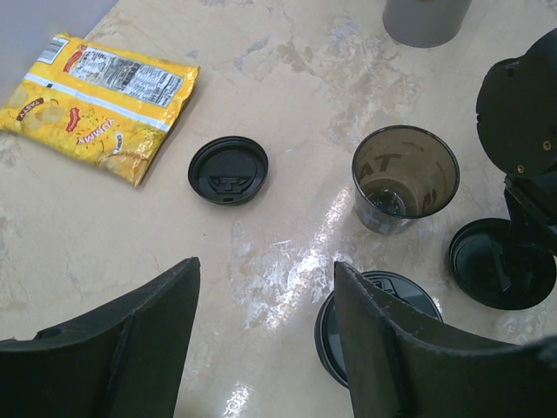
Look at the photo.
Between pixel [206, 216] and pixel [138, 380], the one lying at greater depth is pixel [206, 216].
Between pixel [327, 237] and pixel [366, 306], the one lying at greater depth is pixel [327, 237].
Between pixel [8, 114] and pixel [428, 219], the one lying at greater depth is pixel [8, 114].
